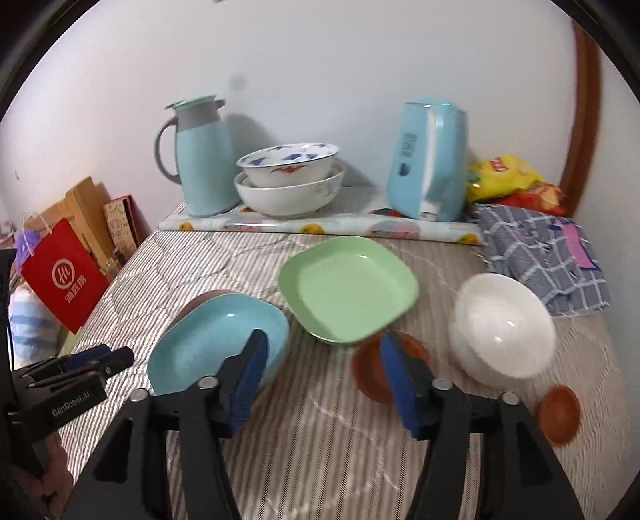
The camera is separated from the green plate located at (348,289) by 29.9 centimetres.
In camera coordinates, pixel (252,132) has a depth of 45.8 centimetres.
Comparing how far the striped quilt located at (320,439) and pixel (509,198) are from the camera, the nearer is the striped quilt located at (320,439).
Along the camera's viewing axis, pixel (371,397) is 17.7 centimetres out.
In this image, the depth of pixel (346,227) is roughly 36.5 centimetres.
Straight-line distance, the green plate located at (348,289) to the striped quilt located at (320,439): 17.6 centimetres.
